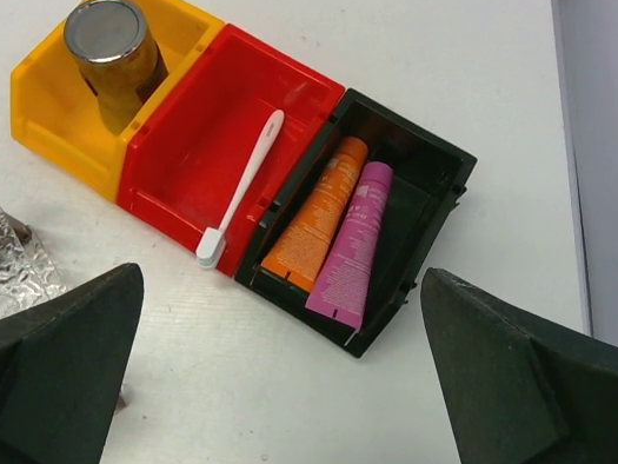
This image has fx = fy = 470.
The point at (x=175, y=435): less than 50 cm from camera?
Yes.
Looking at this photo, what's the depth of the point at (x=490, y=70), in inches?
Approx. 19.3 in.
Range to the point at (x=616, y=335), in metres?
Approx. 0.418 m.
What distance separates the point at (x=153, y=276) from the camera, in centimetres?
Approx. 40.3 cm.
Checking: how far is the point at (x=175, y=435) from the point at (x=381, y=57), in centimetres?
Approx. 40.9 cm.
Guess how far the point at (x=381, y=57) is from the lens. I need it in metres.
Approx. 0.485 m.
